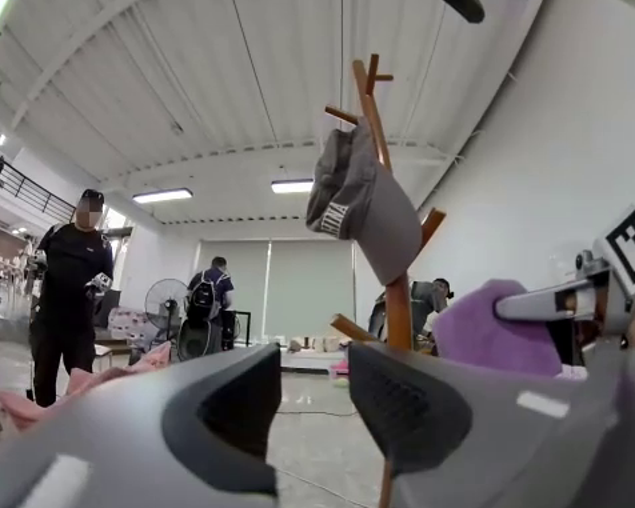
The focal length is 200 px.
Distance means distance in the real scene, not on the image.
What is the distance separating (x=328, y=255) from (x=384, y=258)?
11.888 feet

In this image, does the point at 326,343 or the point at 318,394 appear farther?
the point at 326,343

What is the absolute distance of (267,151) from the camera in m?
2.140

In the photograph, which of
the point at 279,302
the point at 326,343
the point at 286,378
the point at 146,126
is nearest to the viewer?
the point at 146,126

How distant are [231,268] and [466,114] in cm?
432.4

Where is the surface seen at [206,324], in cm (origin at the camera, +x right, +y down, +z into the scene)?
(-110.7, 71.2, 180.7)

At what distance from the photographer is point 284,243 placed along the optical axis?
3966 mm

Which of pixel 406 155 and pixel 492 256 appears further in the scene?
pixel 406 155

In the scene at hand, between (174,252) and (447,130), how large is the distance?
520.3 cm

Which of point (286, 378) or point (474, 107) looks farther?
point (286, 378)

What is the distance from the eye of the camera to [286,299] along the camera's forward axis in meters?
3.653

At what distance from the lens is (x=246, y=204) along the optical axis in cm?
338.1

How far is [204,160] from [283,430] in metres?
3.035

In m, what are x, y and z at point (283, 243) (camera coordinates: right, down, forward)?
(-0.679, -0.212, 3.967)

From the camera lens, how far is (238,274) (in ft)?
12.550

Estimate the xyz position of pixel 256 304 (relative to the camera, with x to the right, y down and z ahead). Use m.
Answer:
(-1.138, 0.959, 3.645)

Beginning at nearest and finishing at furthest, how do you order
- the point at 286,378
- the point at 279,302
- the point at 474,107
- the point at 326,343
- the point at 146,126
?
the point at 474,107 → the point at 146,126 → the point at 286,378 → the point at 326,343 → the point at 279,302

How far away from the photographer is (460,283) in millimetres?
2052

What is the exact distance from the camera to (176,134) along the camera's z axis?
5.862 ft

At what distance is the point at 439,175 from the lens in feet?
7.221

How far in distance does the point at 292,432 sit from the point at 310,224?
6.297ft

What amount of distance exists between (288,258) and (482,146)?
3.433m

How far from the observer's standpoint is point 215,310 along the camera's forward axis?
1893mm
